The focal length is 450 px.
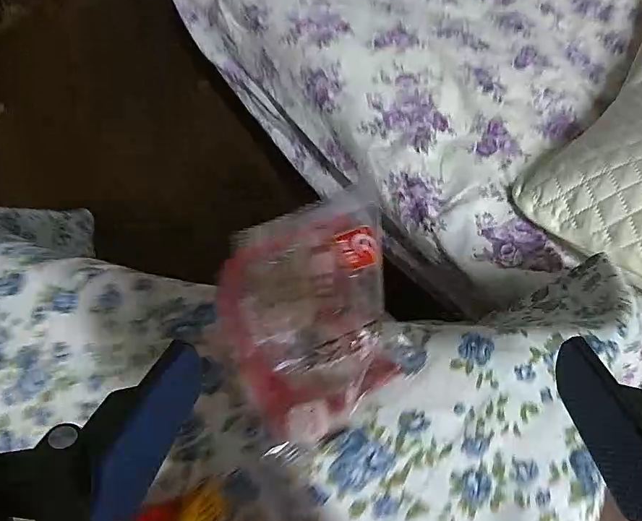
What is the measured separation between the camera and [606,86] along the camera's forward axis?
1.400 feet

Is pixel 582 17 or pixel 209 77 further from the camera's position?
pixel 209 77

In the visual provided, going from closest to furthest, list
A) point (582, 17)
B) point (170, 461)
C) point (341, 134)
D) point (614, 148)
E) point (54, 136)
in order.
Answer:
point (170, 461)
point (614, 148)
point (341, 134)
point (582, 17)
point (54, 136)

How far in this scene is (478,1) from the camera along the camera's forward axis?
0.498m

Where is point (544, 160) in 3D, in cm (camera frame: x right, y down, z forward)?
(20.1, -8.8, 36.0)

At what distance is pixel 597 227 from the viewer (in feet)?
0.920

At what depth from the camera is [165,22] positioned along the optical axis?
101.8 centimetres

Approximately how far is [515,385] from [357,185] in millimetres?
283

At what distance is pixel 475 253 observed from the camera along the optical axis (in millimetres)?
340

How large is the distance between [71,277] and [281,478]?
14.2cm

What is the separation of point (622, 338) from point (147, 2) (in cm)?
138.7

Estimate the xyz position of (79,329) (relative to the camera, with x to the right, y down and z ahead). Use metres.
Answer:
(-0.120, 0.036, 0.196)

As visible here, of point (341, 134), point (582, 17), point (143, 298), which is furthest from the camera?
point (582, 17)

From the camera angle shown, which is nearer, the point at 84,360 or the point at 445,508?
the point at 445,508

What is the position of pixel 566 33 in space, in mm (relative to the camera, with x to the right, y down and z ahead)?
(319, -298, 468)

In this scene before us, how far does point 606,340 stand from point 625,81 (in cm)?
40.0

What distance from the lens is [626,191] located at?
0.879 feet

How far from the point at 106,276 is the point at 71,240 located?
28.9 cm

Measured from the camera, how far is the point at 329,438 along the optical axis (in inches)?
6.68

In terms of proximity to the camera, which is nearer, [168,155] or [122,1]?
[168,155]

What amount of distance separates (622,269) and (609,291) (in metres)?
0.088

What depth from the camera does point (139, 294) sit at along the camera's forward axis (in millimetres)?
202

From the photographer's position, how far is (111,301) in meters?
0.200
